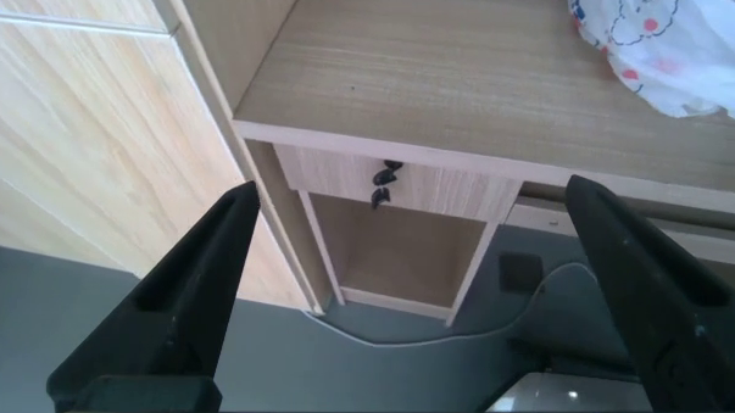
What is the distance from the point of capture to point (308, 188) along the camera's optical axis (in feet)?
1.717

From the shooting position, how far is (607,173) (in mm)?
364

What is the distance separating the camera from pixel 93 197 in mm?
607

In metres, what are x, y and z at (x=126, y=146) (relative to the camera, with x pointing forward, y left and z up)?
(0.469, 0.285, 0.070)

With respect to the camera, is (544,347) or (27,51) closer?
(27,51)

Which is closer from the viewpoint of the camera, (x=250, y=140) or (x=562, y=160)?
(x=562, y=160)

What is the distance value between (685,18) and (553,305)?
799 millimetres

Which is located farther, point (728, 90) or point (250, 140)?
point (250, 140)

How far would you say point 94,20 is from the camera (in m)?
0.321

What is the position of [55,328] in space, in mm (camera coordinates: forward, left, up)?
(1005, 792, -309)

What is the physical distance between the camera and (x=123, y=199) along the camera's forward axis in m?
0.587

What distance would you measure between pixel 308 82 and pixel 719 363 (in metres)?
0.427

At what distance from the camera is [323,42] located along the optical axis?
1.574ft

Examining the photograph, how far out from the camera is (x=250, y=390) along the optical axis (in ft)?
2.954

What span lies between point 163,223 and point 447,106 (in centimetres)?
48.5

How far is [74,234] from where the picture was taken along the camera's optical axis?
823 millimetres

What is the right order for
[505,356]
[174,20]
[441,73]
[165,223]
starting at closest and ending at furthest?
[174,20], [441,73], [165,223], [505,356]

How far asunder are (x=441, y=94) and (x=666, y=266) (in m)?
0.359

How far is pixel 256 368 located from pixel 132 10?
819mm

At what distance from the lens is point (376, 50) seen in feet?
1.533

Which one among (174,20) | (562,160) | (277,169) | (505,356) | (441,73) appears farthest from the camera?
(505,356)

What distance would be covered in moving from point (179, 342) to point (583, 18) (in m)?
0.489

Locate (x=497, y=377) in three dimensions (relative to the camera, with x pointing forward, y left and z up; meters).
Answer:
(0.895, -0.295, -0.388)
